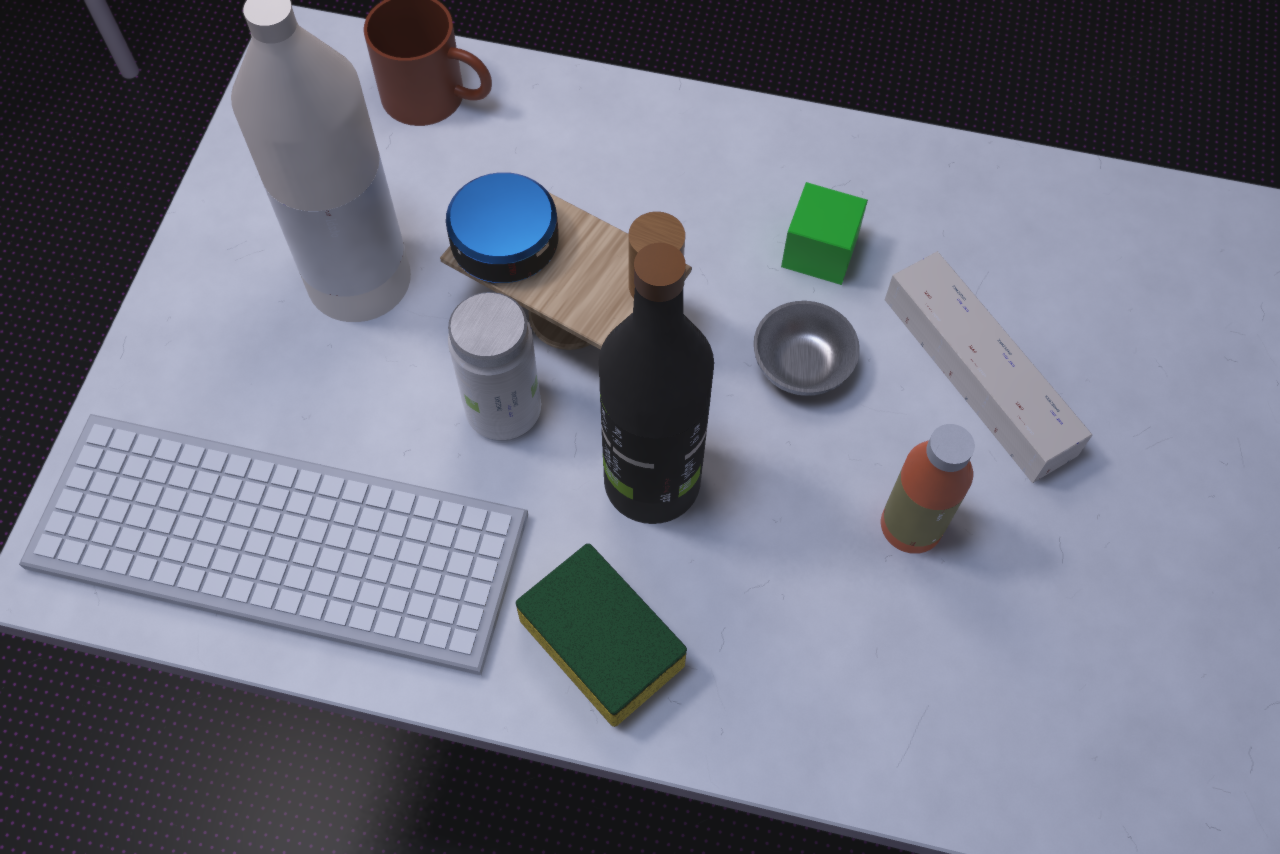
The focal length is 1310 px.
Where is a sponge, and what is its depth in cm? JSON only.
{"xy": [601, 634], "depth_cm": 92.6}
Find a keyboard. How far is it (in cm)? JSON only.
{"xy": [280, 542], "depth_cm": 98.2}
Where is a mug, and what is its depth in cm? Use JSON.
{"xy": [425, 76], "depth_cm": 112.7}
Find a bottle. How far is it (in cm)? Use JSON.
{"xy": [655, 395], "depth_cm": 83.3}
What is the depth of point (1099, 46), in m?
2.14
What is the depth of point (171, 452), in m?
1.01
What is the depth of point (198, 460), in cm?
101.2
